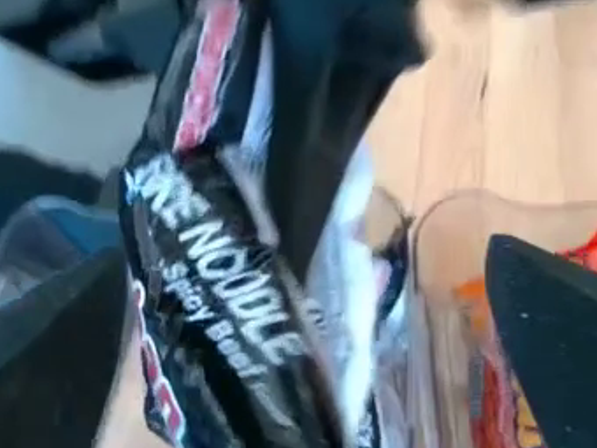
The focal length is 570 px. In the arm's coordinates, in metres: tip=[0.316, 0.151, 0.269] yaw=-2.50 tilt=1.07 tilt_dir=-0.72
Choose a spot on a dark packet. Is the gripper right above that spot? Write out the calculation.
Dark packet: pixel (230, 301)
Going straight down, the gripper lands at: (299, 279)
Error right in the image: about -0.014 m
Error up in the image: about -0.003 m
Image right, in the arm's axes = (cos(yaw), sin(yaw)) = (cos(-2.50), sin(-2.50)) = (-0.801, -0.598)
Image up, in the arm's axes = (-sin(yaw), cos(yaw)) = (0.598, -0.801)
Move = error right * image right + error up * image up = -0.014 * (-0.801, -0.598) + (-0.003) * (0.598, -0.801) = (0.009, 0.011) m
Goal = tip + move = (0.316, 0.151) + (0.009, 0.011) = (0.325, 0.162) m
Length of the move = sqrt(0.009^2 + 0.011^2) = 0.014 m
Lined up (within 0.02 m)? 0.014 < 0.02, so yes
